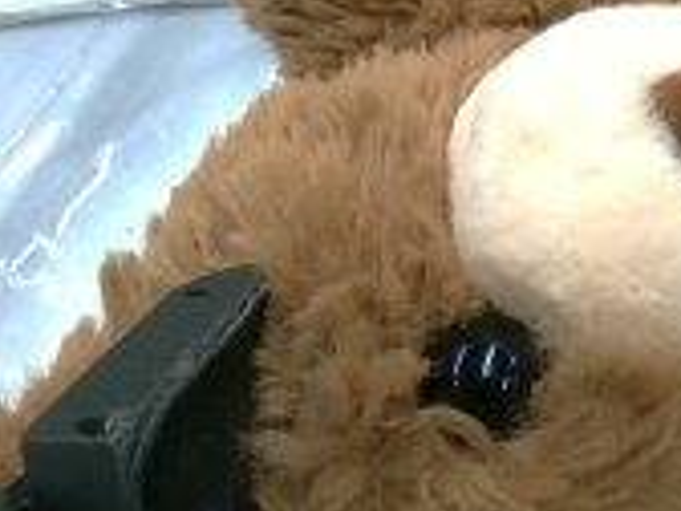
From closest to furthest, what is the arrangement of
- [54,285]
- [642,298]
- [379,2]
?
[642,298] < [379,2] < [54,285]

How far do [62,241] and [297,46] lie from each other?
152 mm

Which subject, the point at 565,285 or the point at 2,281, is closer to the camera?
the point at 565,285

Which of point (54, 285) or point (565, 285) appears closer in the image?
point (565, 285)

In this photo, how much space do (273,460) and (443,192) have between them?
1.21 inches

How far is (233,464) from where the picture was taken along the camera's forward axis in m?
0.081

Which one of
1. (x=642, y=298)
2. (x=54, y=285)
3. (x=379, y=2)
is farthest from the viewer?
(x=54, y=285)

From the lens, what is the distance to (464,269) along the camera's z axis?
8.6 centimetres

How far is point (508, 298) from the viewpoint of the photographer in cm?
8.4

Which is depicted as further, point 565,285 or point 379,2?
point 379,2

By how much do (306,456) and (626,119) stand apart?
0.143 ft

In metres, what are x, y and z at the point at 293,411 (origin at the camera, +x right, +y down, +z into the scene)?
(-0.004, 0.015, 0.085)

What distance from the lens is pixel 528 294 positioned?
0.082 m

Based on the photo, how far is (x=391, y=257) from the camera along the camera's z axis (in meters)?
0.089

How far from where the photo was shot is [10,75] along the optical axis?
1.261 feet

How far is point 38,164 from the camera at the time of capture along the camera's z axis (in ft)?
1.102

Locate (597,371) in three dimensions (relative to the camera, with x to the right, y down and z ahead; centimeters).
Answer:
(2.4, 1.1, 7.9)

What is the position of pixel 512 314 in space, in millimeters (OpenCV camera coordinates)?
(17, 6, 84)

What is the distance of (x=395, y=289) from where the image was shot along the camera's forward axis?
88 mm

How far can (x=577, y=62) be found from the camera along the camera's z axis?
8.7 centimetres

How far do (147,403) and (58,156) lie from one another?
11.00 inches

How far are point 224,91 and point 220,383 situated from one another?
252 millimetres
